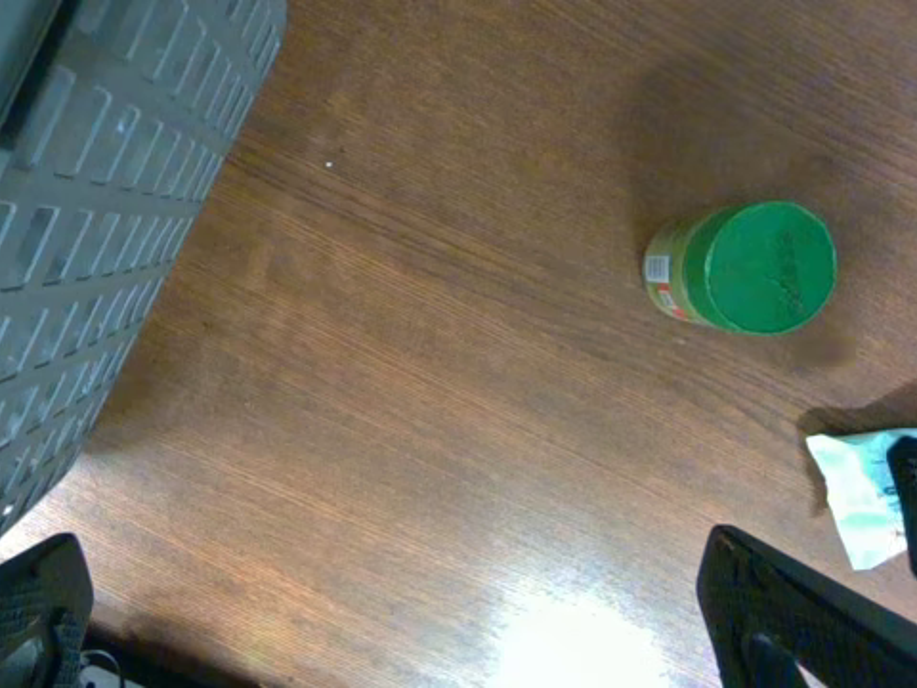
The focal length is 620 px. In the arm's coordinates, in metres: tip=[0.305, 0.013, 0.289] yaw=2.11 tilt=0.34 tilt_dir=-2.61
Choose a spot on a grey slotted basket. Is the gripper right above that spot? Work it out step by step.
Grey slotted basket: pixel (25, 251)
Spot straight below the gripper: (398, 345)
Error right in the image ≈ -0.111 m
Error up in the image ≈ 0.050 m
Image right, in the arm's axes = (cos(yaw), sin(yaw)) = (cos(2.11), sin(2.11)) = (-0.513, 0.858)
Image up, in the arm's axes = (-sin(yaw), cos(yaw)) = (-0.858, -0.513)
Move = error right · image right + error up · image up = -0.111 · (-0.513, 0.858) + 0.050 · (-0.858, -0.513) = (0.014, -0.121) m
Goal = tip + move = (0.305, 0.013) + (0.014, -0.121) = (0.319, -0.108) m
Length of the move = √(0.014² + (-0.121)²) = 0.122 m
Lined up (within 0.02 m)? 0.122 ≥ 0.02, so no
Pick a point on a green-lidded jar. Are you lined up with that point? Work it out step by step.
Green-lidded jar: pixel (744, 264)
Spot straight below the gripper: (398, 345)
Error right in the image ≈ 0.170 m
Error up in the image ≈ 0.052 m
Image right, in the arm's axes = (cos(yaw), sin(yaw)) = (cos(2.11), sin(2.11)) = (-0.513, 0.858)
Image up, in the arm's axes = (-sin(yaw), cos(yaw)) = (-0.858, -0.513)
Move = error right · image right + error up · image up = 0.170 · (-0.513, 0.858) + 0.052 · (-0.858, -0.513) = (-0.132, 0.119) m
Goal = tip + move = (0.305, 0.013) + (-0.132, 0.119) = (0.173, 0.132) m
Length of the move = √((-0.132)² + 0.119²) = 0.178 m
Lined up (within 0.02 m)? 0.178 ≥ 0.02, so no
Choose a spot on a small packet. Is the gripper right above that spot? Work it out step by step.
Small packet: pixel (862, 495)
Spot straight below the gripper: (398, 345)
Error right in the image ≈ 0.294 m
Error up in the image ≈ -0.090 m
Image right, in the arm's axes = (cos(yaw), sin(yaw)) = (cos(2.11), sin(2.11)) = (-0.513, 0.858)
Image up, in the arm's axes = (-sin(yaw), cos(yaw)) = (-0.858, -0.513)
Move = error right · image right + error up · image up = 0.294 · (-0.513, 0.858) + (-0.090) · (-0.858, -0.513) = (-0.074, 0.298) m
Goal = tip + move = (0.305, 0.013) + (-0.074, 0.298) = (0.231, 0.311) m
Length of the move = √((-0.074)² + 0.298²) = 0.307 m
Lined up (within 0.02 m)? 0.307 ≥ 0.02, so no
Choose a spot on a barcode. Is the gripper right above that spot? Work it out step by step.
Barcode: pixel (658, 264)
Spot straight below the gripper: (398, 345)
Error right in the image ≈ 0.150 m
Error up in the image ≈ 0.052 m
Image right, in the arm's axes = (cos(yaw), sin(yaw)) = (cos(2.11), sin(2.11)) = (-0.513, 0.858)
Image up, in the arm's axes = (-sin(yaw), cos(yaw)) = (-0.858, -0.513)
Move = error right · image right + error up · image up = 0.150 · (-0.513, 0.858) + 0.052 · (-0.858, -0.513) = (-0.122, 0.102) m
Goal = tip + move = (0.305, 0.013) + (-0.122, 0.102) = (0.183, 0.115) m
Length of the move = √((-0.122)² + 0.102²) = 0.159 m
Lined up (within 0.02 m)? 0.159 ≥ 0.02, so no
